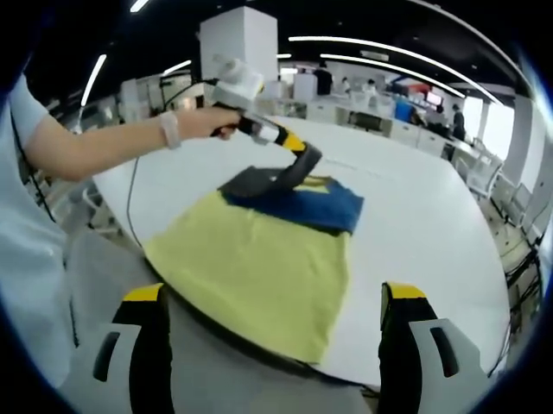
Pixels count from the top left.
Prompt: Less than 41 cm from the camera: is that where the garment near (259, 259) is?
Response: yes

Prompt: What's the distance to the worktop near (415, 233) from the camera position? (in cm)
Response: 32.8 cm

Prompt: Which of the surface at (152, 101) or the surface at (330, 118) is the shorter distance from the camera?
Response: the surface at (330, 118)

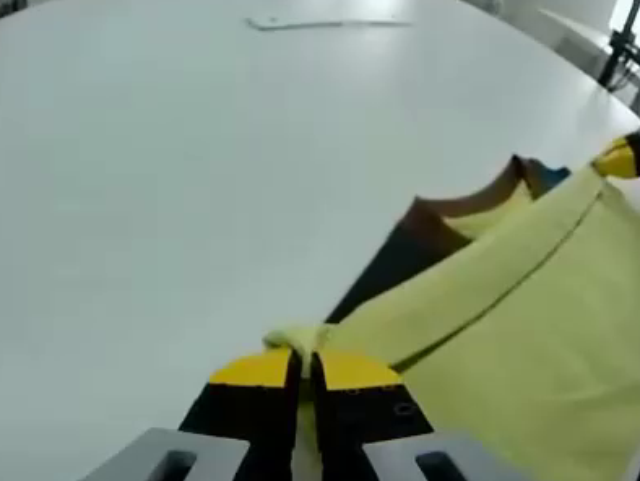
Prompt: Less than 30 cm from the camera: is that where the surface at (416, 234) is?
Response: yes

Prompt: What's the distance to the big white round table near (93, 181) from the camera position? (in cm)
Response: 18.4 cm

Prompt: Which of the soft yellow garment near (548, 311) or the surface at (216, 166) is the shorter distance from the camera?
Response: the soft yellow garment near (548, 311)

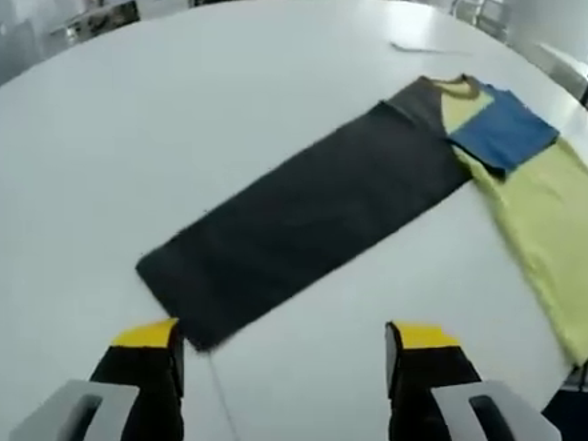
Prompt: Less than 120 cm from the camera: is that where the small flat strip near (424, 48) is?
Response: yes

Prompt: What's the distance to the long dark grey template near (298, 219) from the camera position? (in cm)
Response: 22.3 cm

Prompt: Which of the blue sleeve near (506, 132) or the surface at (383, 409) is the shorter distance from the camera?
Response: the surface at (383, 409)

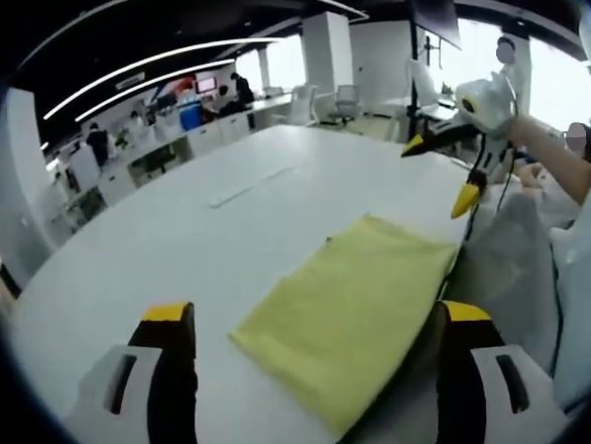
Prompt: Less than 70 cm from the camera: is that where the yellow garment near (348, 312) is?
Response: yes

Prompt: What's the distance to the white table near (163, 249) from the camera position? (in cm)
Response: 46.2 cm

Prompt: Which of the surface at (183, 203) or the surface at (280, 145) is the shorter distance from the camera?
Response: the surface at (183, 203)

